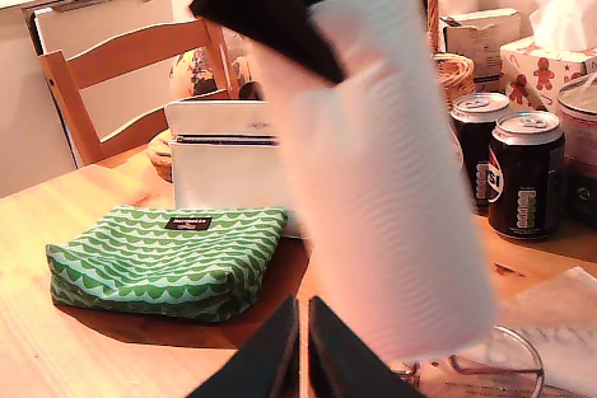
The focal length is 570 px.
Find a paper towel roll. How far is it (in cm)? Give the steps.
Position in the image: (374, 177)
Edges: (329, 0), (417, 357)
Size in pixels = sqrt((417 - 329)^2 + (357 - 0)^2) = 368 px
Real size: about 20.3 cm
Depth = focal length * real size / size in pixels = 570 * 20.3 / 368 = 31.4 cm
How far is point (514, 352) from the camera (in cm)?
43.7
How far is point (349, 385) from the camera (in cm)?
9.0
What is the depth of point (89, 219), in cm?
72.6
